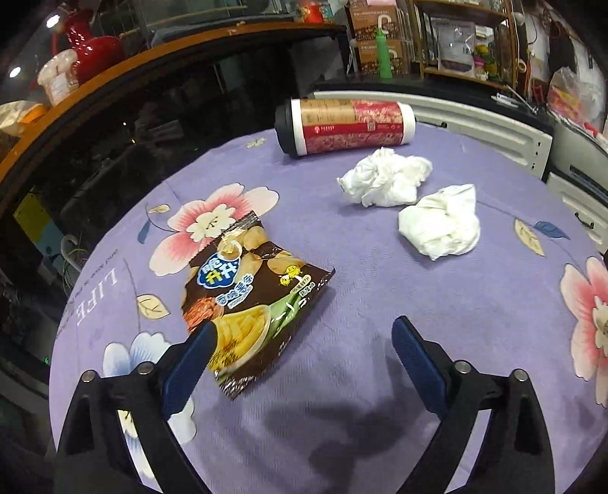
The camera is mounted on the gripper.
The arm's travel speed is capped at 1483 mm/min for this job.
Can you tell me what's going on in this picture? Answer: An open two-fingered gripper is above a purple floral tablecloth holding a brown snack bag, two crumpled white tissues and a red-labelled cylindrical container lying on its side.
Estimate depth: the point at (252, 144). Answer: 39.5 centimeters
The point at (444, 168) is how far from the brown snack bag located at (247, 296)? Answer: 26.7 centimeters
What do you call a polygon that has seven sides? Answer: A heptagon
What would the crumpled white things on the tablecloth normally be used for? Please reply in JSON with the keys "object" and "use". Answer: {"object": "crumpled white tissues", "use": "wiping hands, faces or small spills"}
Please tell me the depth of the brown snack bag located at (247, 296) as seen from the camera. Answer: 15.6 centimeters
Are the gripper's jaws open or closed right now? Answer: The gripper is open, with a wide gap between its two jaws.
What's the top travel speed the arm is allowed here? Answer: The arm's travel speed is capped at 1483 mm/min.
